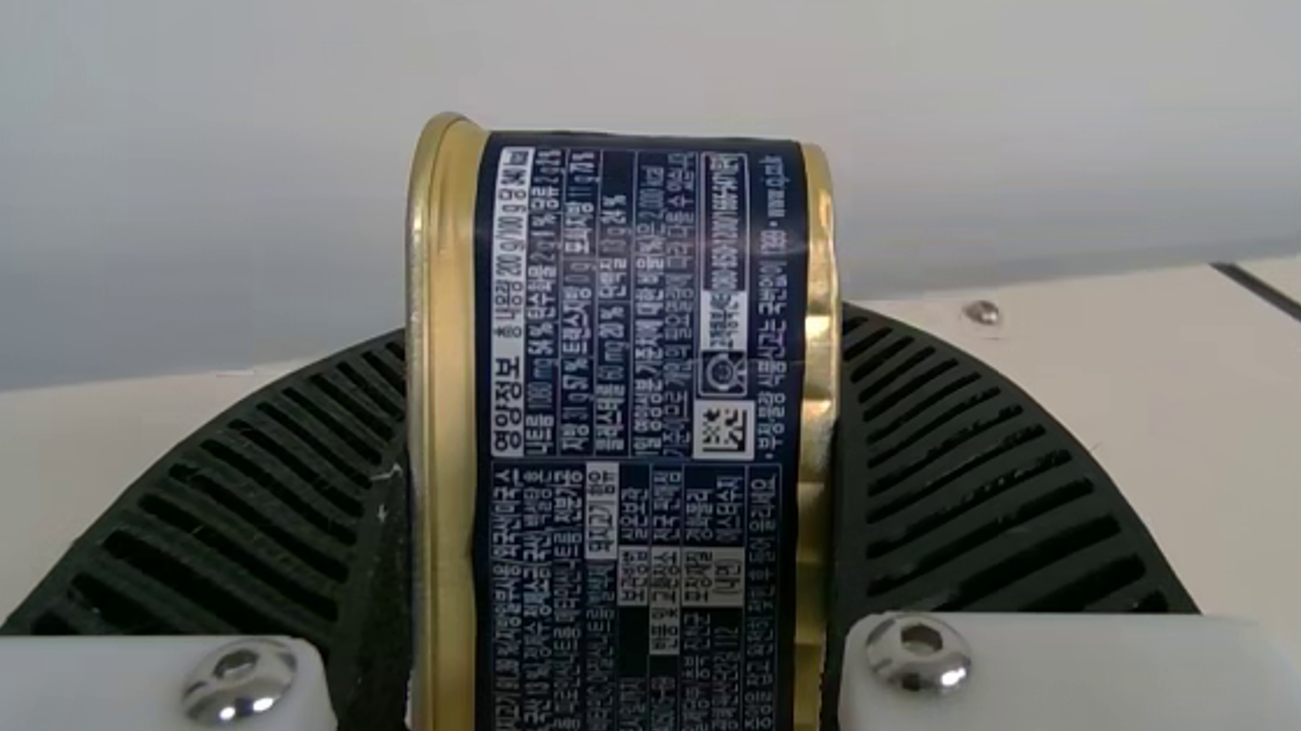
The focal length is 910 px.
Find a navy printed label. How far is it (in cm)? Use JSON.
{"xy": [641, 266], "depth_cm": 9.9}
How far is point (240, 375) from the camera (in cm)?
27.2
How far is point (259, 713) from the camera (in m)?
0.062
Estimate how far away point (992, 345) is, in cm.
34.4
